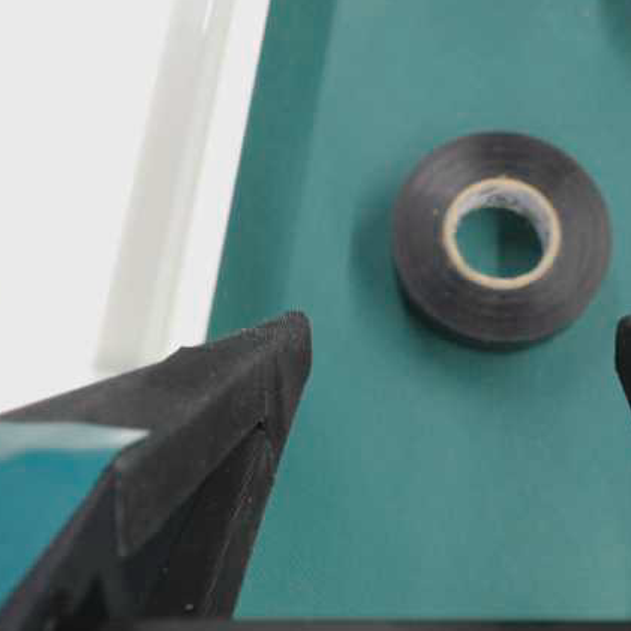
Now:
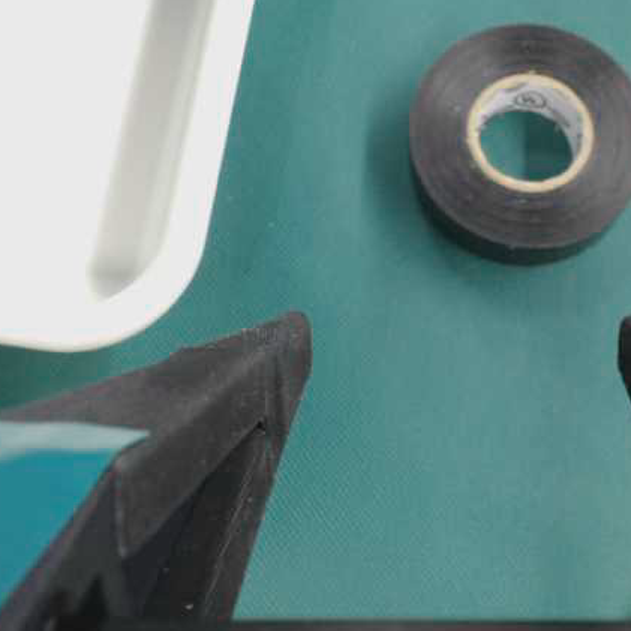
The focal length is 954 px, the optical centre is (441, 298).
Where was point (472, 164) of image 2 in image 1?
[449, 263]
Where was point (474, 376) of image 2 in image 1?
[453, 459]
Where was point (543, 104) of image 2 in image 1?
[514, 202]
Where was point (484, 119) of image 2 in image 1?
[460, 219]
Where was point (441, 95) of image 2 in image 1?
[420, 199]
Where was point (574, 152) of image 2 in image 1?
[544, 248]
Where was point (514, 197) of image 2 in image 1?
[489, 294]
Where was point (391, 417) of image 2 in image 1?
[377, 499]
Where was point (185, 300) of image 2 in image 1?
hidden
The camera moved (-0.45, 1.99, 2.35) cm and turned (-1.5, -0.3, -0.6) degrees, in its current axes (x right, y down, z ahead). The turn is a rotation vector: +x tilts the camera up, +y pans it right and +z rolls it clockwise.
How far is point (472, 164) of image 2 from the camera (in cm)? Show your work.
Same point in image 1: (449, 263)
Lens distortion: small
Without the rotation = (449, 263) rotated by (1.5, 0.3, 0.6) degrees = (455, 238)
Parallax in y = 238 - 164 = 74 px
Pixels from centre = 238 - 298 = -60 px
Depth = (focal length × move down - pixels from centre × move ahead) / parallax = (954 × 1.99 - (-60) × 2.35) / 74 = (1898.46 - (-141)) / 74 = 2039.46 / 74 = 27.6 cm
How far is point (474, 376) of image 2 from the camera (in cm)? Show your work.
Same point in image 1: (453, 459)
Lens distortion: small
Without the rotation = (453, 459) rotated by (1.5, 0.3, 0.6) degrees = (456, 434)
Parallax in y = 434 - 376 = 58 px
Pixels from centre = 434 - 298 = 136 px
Depth = (focal length × move down - pixels from centre × move ahead) / parallax = (954 × 1.99 - 136 × 2.35) / 58 = (1898.46 - 319.6) / 58 = 1578.86 / 58 = 27.2 cm
